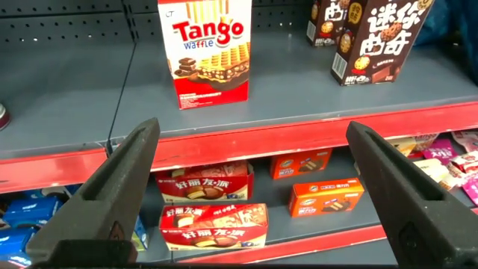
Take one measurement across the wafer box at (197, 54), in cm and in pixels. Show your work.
Physical span ≈ 9.9 cm
Edges: (166, 54), (250, 54)
Span in pixels = 250 − 166 = 84 px
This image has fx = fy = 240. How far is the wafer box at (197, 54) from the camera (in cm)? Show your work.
Depth = focal length × physical span ÷ span in pixels = 240 × 9.9 ÷ 84 = 28.3 cm
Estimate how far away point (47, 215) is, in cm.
50.6
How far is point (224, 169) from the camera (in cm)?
60.2
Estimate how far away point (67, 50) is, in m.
0.45
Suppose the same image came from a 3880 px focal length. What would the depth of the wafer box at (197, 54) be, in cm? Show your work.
Depth = focal length × physical span ÷ span in pixels = 3880 × 9.9 ÷ 84 = 457.3 cm
